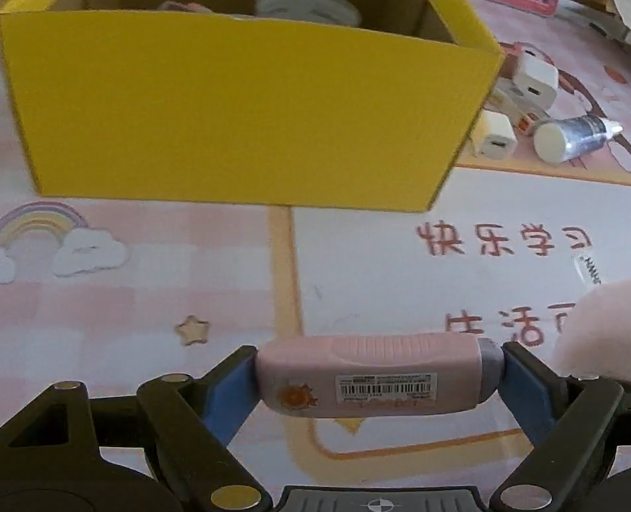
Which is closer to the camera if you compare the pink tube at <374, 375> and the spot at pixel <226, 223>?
pink tube at <374, 375>
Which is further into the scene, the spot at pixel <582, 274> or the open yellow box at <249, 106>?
spot at pixel <582, 274>
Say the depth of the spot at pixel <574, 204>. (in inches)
13.4
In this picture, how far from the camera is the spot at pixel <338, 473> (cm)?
20.4
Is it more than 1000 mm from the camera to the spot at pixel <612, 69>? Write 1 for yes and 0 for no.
0
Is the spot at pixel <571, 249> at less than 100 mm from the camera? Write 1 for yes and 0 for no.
0
